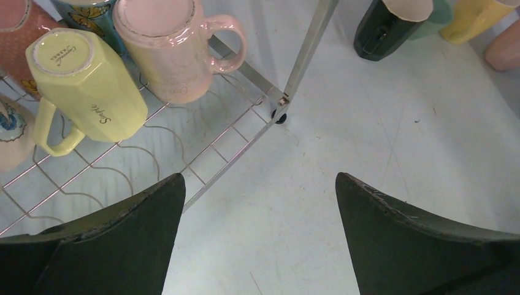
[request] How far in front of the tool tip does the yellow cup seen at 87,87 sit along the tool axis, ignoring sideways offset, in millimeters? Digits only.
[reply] 106
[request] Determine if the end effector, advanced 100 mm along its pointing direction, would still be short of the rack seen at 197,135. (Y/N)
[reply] Y.
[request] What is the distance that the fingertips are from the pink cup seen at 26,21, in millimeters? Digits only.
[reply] 266
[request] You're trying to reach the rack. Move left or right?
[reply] left
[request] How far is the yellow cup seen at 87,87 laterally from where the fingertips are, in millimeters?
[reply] left by 151
